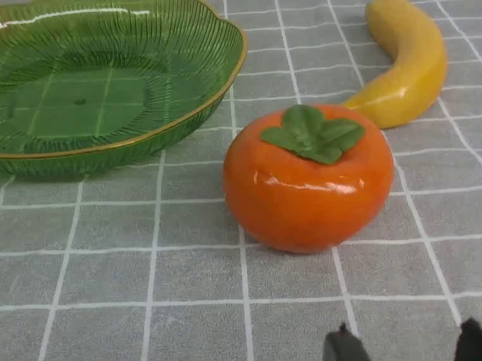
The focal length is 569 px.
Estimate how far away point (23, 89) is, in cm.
44.9
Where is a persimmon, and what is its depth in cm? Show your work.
Position in the image: (308, 182)
Edge pixels: (223, 178), (393, 178)
Size in the image = 393 - 223 = 170 px
True size ≈ 7.8 cm
Depth = focal length · true size / size in the image = 569 · 7.8 / 170 = 26.1 cm
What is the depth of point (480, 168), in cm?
33.7
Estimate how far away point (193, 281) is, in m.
0.289
